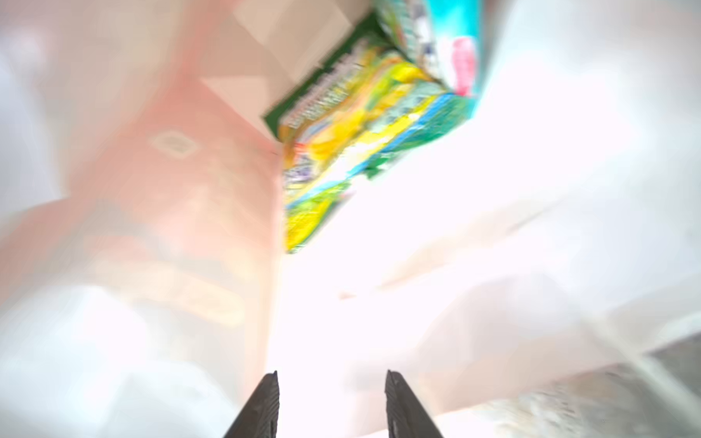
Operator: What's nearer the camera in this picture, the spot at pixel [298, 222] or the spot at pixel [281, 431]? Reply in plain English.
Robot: The spot at pixel [281, 431] is the nearer one.
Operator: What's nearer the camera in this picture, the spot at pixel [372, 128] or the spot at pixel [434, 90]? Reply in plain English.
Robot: The spot at pixel [434, 90] is the nearer one.
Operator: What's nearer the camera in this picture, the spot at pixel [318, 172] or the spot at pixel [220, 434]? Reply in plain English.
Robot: The spot at pixel [220, 434] is the nearer one.
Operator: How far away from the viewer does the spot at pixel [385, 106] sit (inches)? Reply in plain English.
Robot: Around 7in.
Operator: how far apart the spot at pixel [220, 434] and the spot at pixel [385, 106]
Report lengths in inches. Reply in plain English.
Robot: My estimate is 9in.
